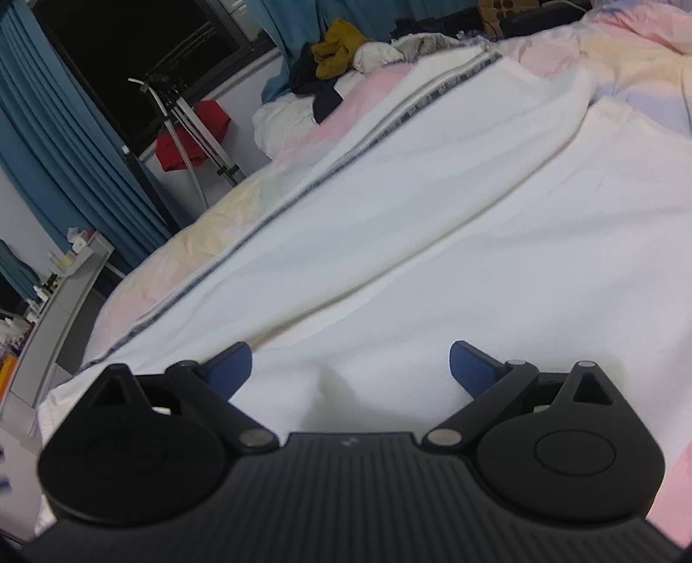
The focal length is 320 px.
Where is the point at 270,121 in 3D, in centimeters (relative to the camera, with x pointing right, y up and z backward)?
(-30.8, 56.6, -109.8)

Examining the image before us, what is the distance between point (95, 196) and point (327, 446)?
211.0 cm

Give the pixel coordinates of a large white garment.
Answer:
[433, 225]

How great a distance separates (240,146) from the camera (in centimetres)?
152.1

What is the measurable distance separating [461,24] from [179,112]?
138.9 cm

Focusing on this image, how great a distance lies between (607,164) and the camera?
23.0 cm

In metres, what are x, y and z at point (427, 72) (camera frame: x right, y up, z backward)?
(0.111, 0.297, -0.406)

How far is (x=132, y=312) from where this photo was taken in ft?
1.617

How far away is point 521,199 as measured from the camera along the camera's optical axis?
0.253 metres

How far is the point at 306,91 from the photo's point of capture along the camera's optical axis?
110.1 centimetres

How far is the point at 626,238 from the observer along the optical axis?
0.593 feet

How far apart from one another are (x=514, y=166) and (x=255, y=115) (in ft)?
4.068

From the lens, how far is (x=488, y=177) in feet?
0.882

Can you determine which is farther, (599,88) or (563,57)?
(563,57)

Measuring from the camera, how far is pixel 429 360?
19.4cm

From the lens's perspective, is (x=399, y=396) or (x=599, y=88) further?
(x=599, y=88)

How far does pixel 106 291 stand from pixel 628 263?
244.3cm

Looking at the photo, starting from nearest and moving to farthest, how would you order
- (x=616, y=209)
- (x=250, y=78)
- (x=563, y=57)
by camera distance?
(x=616, y=209), (x=563, y=57), (x=250, y=78)

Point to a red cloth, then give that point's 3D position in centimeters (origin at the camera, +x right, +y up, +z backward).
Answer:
[173, 153], at (-83.0, 54.9, -126.3)
